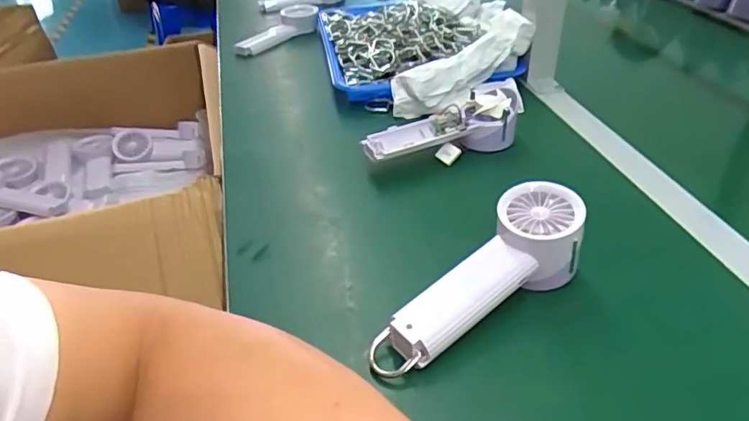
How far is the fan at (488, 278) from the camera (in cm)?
40.6
